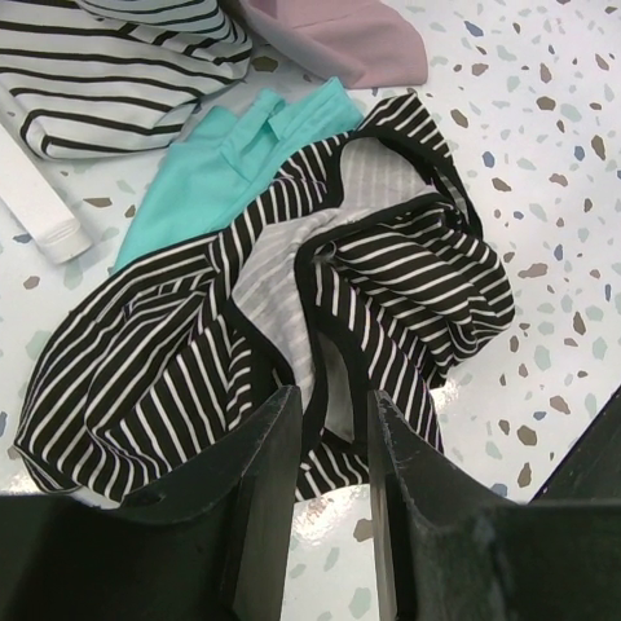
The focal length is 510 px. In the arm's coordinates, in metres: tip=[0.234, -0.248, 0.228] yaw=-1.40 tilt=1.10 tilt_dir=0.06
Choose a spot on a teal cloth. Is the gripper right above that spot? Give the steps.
Teal cloth: pixel (214, 174)
Going straight down, the gripper lands at: (275, 424)
Offset right in the image ≈ -0.054 m
Offset up in the image ≈ 0.176 m
Image right, in the arm's axes = (cos(yaw), sin(yaw)) = (cos(-1.40), sin(-1.40)) = (0.170, -0.985)
Image up, in the arm's axes = (-sin(yaw), cos(yaw)) = (0.985, 0.170)
Move = offset right · image right + offset up · image up = -0.054 · (0.170, -0.985) + 0.176 · (0.985, 0.170) = (0.164, 0.083) m
New position = tip + move = (0.234, -0.248) + (0.164, 0.083) = (0.398, -0.165) m
Length of the move = √(0.164² + 0.083²) = 0.184 m
Lined up (within 0.02 m)? 0.184 ≥ 0.02, so no
